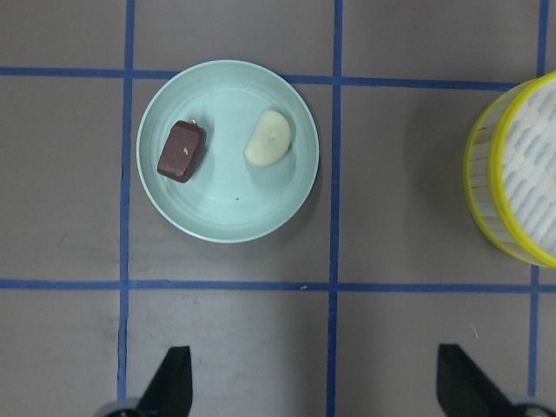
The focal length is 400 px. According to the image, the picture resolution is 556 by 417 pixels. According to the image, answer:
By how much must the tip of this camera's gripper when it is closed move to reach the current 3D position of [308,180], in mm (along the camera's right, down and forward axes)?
(19, -90, 294)

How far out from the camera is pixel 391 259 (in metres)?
0.47

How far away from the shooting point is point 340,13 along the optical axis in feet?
1.55

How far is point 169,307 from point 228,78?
27.2cm

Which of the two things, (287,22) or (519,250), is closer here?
(519,250)

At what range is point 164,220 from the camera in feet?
1.52

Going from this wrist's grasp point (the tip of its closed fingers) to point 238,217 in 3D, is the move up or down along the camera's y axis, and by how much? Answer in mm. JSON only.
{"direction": "up", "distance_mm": 47}

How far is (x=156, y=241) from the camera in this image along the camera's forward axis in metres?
0.46

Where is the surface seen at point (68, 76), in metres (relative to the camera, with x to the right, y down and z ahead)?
(-0.245, -0.151, 0.460)

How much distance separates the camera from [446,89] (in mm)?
476

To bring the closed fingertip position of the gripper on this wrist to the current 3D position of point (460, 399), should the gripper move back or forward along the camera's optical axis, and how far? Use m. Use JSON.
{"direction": "back", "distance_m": 0.034}

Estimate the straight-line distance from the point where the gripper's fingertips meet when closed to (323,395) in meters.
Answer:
0.35

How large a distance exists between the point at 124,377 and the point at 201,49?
1.279 ft

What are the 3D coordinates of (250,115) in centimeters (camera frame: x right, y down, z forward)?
(-3.6, -10.6, 46.5)

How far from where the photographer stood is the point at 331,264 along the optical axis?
472 mm

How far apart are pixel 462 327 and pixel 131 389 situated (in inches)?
15.51

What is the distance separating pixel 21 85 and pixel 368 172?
41.3 cm

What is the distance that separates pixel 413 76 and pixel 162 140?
0.30 metres

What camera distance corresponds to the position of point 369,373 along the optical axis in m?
0.47

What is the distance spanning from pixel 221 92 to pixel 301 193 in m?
0.15

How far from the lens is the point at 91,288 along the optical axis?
1.513ft

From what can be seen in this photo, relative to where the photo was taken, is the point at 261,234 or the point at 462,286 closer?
the point at 261,234

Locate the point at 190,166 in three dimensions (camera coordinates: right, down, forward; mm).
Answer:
(-97, -44, 429)

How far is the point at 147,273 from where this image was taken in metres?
0.46
